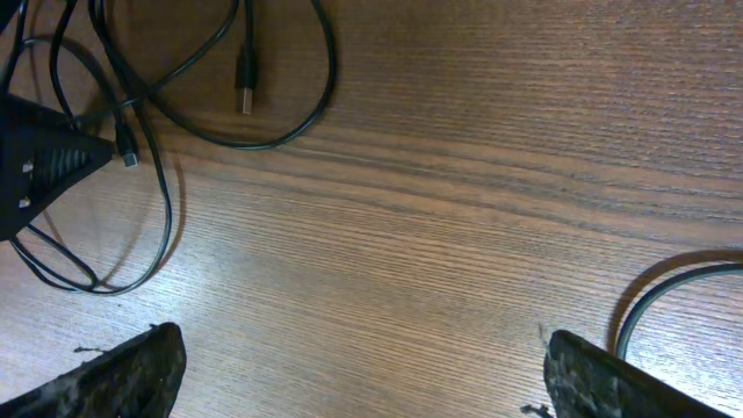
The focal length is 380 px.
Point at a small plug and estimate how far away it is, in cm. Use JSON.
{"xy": [246, 77], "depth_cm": 20.0}
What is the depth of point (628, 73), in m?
0.150
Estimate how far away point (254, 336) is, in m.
0.229
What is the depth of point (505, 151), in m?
0.169
